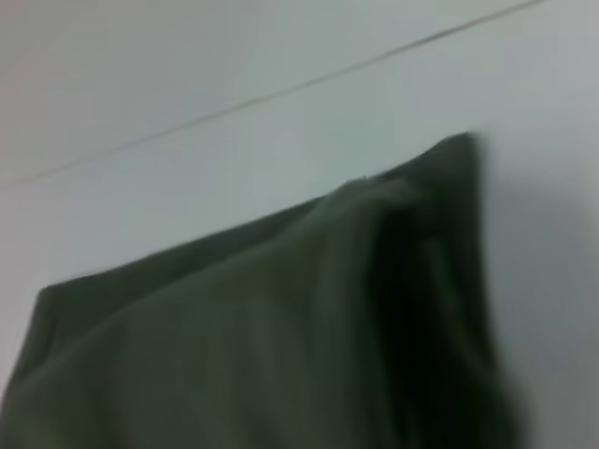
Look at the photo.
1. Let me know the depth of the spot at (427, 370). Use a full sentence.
The spot at (427, 370) has a depth from the camera of 27.6 centimeters.
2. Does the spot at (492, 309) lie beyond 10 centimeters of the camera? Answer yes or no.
Yes
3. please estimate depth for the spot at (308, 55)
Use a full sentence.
The distance from the camera to the spot at (308, 55) is 39.4 centimeters.
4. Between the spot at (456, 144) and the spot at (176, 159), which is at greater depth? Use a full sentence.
Comparing the spot at (176, 159) and the spot at (456, 144), the more distant object is the spot at (176, 159).
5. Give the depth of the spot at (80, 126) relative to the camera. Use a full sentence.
Along the camera's viewing axis, the spot at (80, 126) is 49.8 centimeters out.
